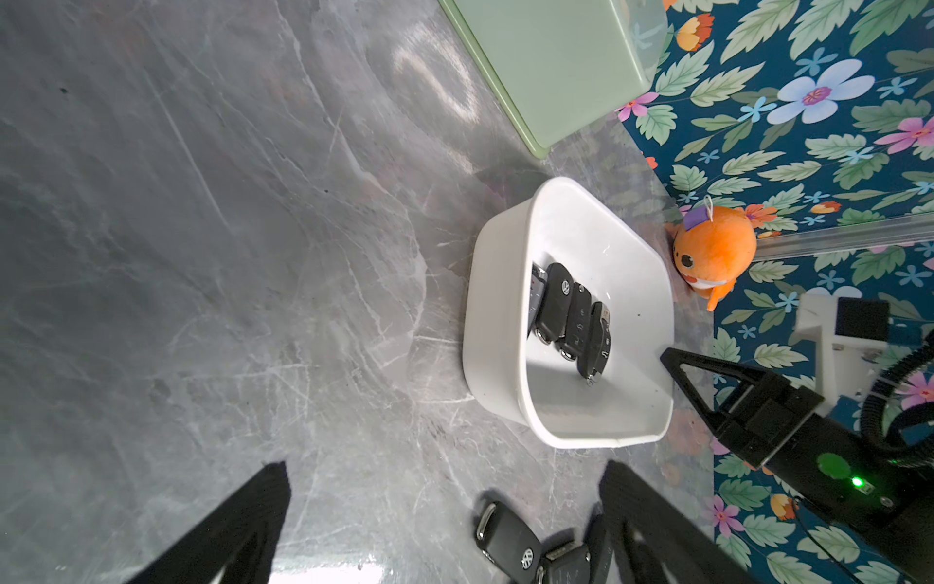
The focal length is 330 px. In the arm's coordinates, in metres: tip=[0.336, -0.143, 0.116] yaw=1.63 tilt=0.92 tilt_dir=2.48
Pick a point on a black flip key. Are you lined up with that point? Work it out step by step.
Black flip key: at (507, 542)
Going straight down, the gripper lands at: (325, 423)
Offset right in the picture: about 0.128 m
Offset up in the picture: about -0.090 m
Picture right, in the arm's axes = (cos(yaw), sin(yaw)) = (cos(1.63), sin(1.63)) = (-0.059, 0.998)
Picture up, in the arm's axes = (-sin(yaw), cos(yaw)) = (-0.998, -0.059)
Move = offset right * picture right + offset up * picture up = 0.128 * (-0.059, 0.998) + (-0.090) * (-0.998, -0.059) = (0.082, 0.133) m
Goal = tip + move = (0.336, -0.143) + (0.082, 0.133) = (0.418, -0.010) m
Distance to move = sqrt(0.082^2 + 0.133^2) = 0.156 m
Lined up (within 0.02 m)? 0.156 >= 0.02, so no
